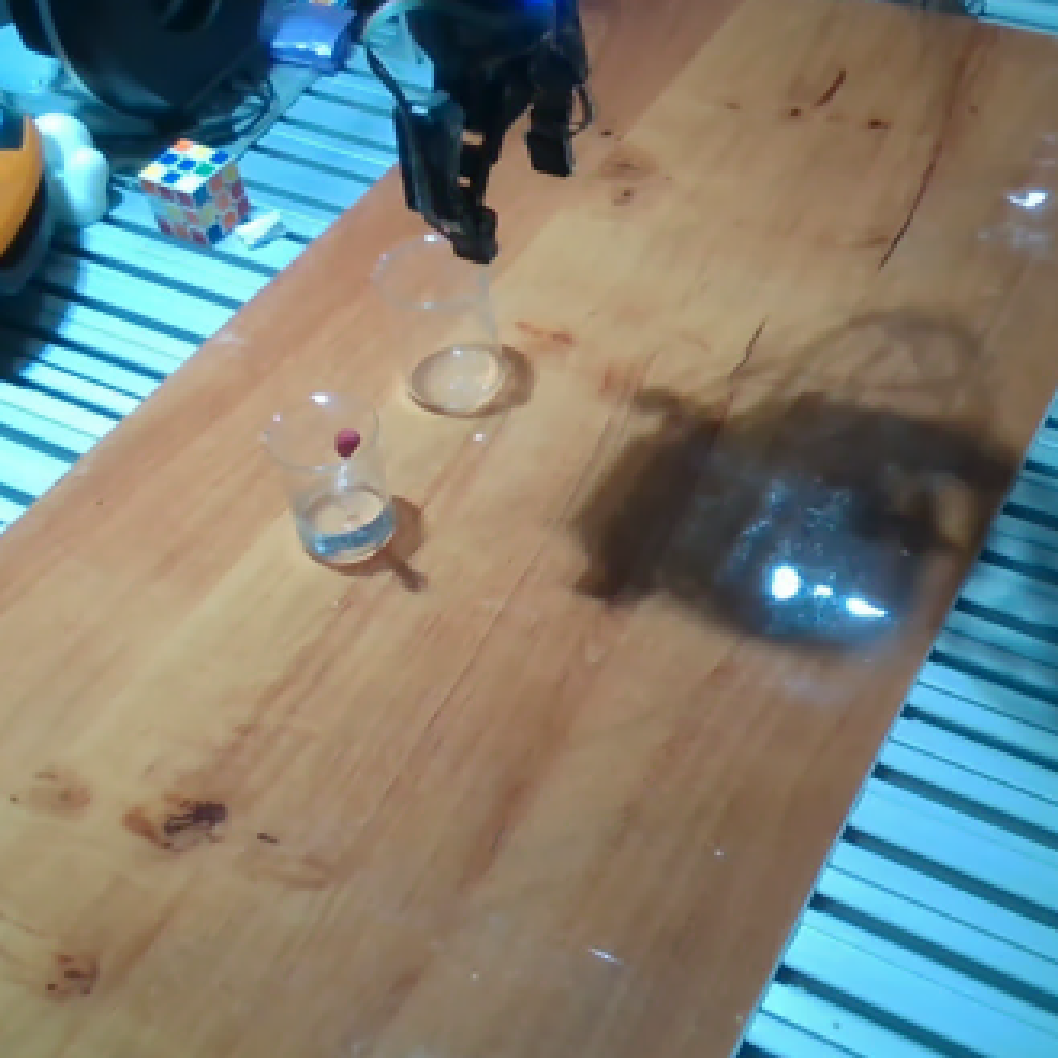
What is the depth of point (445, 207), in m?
0.75
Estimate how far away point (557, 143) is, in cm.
84.8
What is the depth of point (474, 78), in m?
0.74
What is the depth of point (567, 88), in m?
0.82
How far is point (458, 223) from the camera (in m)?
0.78
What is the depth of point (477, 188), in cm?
77.3
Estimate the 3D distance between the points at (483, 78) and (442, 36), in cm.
3.5
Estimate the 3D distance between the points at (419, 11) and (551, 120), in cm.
13.3
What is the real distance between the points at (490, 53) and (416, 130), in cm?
5.2
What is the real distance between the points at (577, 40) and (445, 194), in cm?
13.5
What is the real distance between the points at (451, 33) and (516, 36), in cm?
3.1
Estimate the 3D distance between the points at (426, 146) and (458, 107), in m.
0.03
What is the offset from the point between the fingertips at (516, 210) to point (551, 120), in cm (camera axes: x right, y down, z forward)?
2.0, -5.1, -0.2
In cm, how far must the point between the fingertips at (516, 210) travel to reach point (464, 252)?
5.7
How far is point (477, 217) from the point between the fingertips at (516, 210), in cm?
5.9
